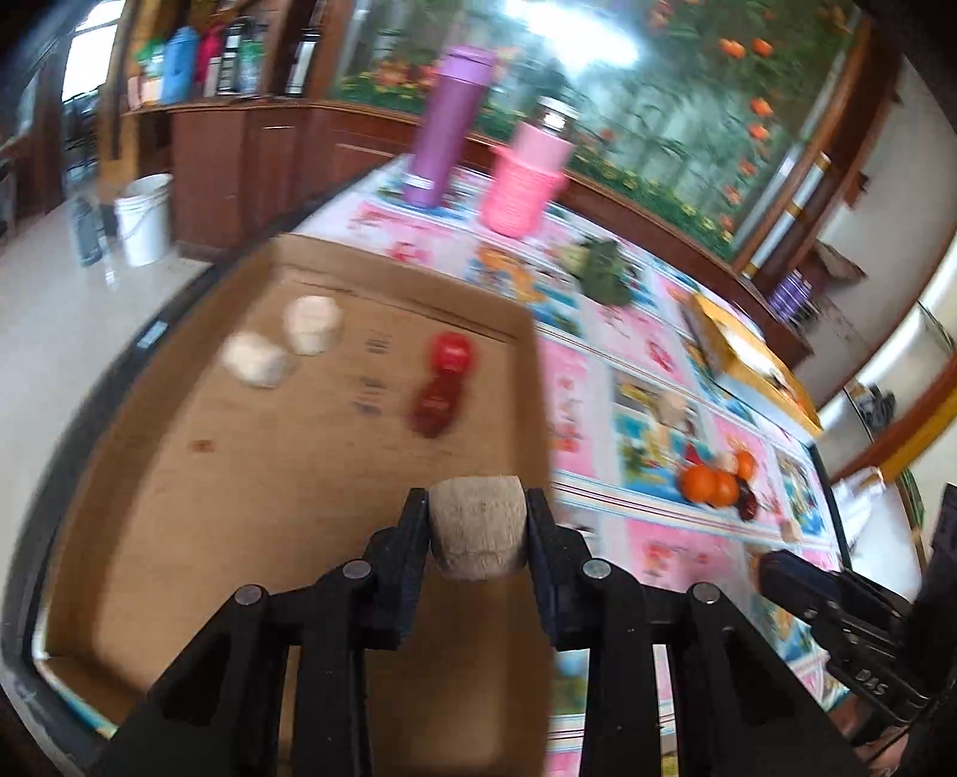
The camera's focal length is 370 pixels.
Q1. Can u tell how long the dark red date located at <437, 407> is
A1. About 4.0 centimeters.

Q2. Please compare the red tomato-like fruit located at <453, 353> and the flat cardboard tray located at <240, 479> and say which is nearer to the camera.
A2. The flat cardboard tray.

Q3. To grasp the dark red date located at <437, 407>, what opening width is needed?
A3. About 2.2 centimeters.

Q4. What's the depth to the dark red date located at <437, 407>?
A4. About 19.3 centimeters.

